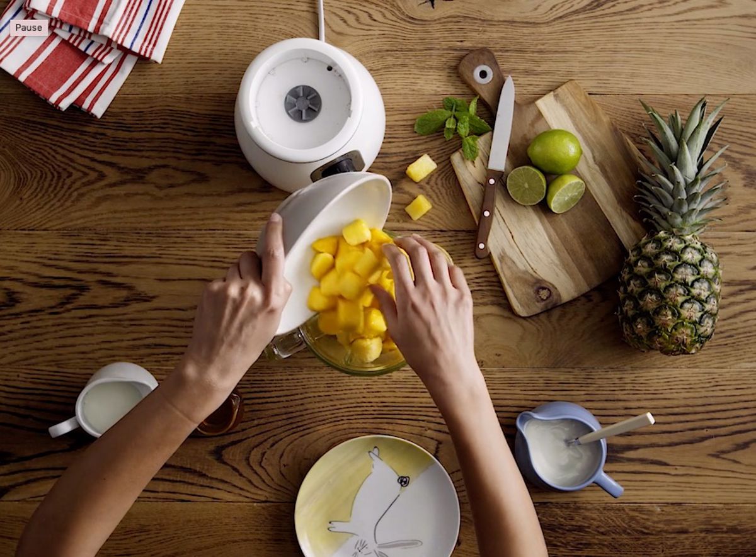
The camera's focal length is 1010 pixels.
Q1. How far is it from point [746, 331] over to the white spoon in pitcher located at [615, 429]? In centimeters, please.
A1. 24.5

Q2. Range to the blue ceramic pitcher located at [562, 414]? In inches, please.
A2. 44.7

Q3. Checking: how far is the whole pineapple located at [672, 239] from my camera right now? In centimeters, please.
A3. 114.1

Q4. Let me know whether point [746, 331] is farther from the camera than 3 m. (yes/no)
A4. no

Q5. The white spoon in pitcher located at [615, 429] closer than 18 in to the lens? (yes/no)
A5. no

